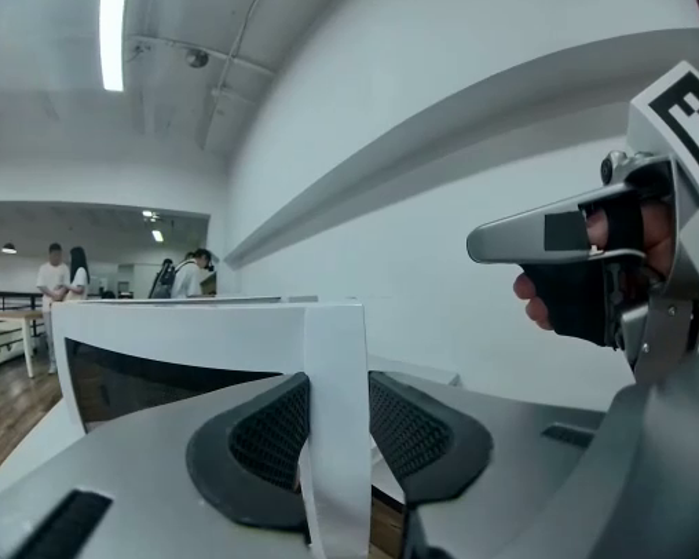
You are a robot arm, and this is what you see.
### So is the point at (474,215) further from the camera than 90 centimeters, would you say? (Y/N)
N.

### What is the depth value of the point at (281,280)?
144.1 centimeters.

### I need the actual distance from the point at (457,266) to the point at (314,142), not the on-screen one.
80.6 centimeters.

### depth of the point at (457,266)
58.2 centimeters.

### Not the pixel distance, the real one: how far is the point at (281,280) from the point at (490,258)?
144.2 centimeters.

